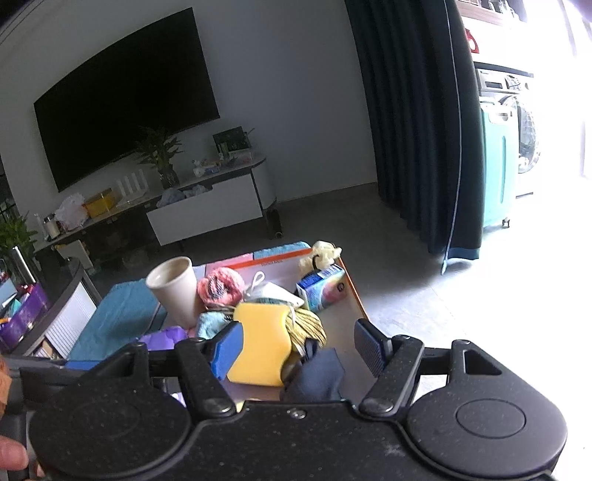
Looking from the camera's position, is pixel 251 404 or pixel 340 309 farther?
pixel 340 309

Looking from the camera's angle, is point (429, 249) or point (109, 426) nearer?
point (109, 426)

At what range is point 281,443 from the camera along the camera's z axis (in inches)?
1.79

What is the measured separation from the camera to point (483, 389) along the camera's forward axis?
0.054m

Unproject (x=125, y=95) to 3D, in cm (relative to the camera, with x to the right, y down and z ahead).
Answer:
(-106.6, -101.9, 123.7)

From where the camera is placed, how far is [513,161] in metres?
0.936

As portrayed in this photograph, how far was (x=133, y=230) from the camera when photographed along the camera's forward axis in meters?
1.471

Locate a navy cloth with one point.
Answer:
(318, 373)

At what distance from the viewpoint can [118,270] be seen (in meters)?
1.673

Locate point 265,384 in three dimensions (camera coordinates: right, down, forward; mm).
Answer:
(-38, 146, 297)

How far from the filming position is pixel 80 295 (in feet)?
2.449

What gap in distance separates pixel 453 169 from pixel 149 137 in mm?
1493

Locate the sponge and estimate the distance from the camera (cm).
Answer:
(261,342), 31.2 cm

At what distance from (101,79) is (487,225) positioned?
7.968 ft

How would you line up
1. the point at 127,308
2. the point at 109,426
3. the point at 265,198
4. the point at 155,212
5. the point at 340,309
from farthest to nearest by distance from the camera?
the point at 265,198 > the point at 155,212 > the point at 127,308 > the point at 340,309 > the point at 109,426

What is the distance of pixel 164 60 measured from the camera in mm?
1182

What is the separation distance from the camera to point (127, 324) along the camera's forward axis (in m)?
0.493

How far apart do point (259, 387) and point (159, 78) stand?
1737mm

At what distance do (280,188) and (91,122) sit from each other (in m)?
1.415
